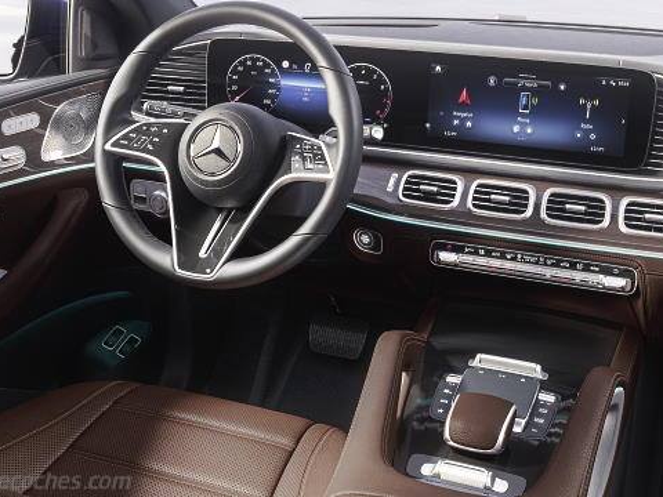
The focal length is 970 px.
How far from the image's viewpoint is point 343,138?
163 centimetres

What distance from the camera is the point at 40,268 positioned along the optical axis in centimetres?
219

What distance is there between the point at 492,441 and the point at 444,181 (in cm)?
61

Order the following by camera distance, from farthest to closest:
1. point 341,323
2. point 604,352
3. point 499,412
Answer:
point 341,323 > point 604,352 > point 499,412

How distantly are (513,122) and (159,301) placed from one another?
3.66 ft

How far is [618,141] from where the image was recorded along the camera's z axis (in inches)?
75.1

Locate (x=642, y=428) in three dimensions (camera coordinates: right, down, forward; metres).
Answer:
(0.73, 0.42, 2.28)

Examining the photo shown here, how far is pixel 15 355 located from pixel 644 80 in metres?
1.48

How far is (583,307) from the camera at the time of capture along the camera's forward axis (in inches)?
81.3

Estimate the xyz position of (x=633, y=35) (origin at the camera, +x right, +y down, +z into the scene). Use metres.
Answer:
(0.69, -0.49, 2.21)

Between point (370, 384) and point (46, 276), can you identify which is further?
point (46, 276)

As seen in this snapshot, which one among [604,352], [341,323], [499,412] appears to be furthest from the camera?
[341,323]

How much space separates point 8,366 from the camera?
2.20 meters

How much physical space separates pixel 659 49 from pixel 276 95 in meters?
0.81

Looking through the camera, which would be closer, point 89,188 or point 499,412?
point 499,412

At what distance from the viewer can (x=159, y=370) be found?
259 centimetres

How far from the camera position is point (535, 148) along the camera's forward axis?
1.97 m

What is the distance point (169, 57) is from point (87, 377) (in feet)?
2.72

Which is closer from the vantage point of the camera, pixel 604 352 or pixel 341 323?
pixel 604 352

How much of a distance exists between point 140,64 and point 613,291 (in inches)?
40.6

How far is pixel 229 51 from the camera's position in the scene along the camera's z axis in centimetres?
214

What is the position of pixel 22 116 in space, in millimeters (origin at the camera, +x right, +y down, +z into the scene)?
(-673, -287, 2103)

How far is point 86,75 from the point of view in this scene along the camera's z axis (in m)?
2.27
